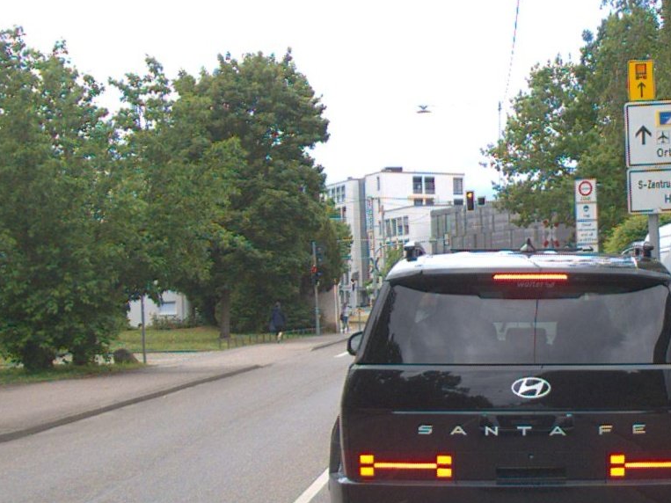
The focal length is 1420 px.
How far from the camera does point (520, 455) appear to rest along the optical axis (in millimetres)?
6027

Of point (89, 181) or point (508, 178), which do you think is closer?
point (89, 181)

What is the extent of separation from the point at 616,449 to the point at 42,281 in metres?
29.0

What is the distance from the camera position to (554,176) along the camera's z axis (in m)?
62.8

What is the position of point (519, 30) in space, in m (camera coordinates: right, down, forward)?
(3.38, -3.90, 26.14)

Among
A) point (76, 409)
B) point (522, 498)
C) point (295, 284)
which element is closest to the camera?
point (522, 498)

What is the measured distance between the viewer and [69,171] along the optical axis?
33.3 meters

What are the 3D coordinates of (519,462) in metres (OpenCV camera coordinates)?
(0.78, 0.86, 6.02)

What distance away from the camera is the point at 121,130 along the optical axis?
109 ft

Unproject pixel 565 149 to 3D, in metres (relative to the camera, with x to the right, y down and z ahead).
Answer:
(10.20, -4.40, 62.89)

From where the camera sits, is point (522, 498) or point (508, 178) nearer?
point (522, 498)

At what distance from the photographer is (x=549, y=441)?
596cm

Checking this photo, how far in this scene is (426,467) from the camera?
608 cm

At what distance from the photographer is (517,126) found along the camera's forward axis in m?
62.3

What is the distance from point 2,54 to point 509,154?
33105 millimetres

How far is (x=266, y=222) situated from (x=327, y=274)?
13983 mm

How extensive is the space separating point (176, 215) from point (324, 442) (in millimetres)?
22082

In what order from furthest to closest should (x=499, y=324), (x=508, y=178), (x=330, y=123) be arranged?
(x=508, y=178) → (x=330, y=123) → (x=499, y=324)

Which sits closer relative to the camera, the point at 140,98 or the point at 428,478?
the point at 428,478

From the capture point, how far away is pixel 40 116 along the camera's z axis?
3397 cm

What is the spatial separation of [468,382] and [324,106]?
5536 cm

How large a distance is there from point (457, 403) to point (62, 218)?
2906 centimetres

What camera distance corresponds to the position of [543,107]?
61420 millimetres
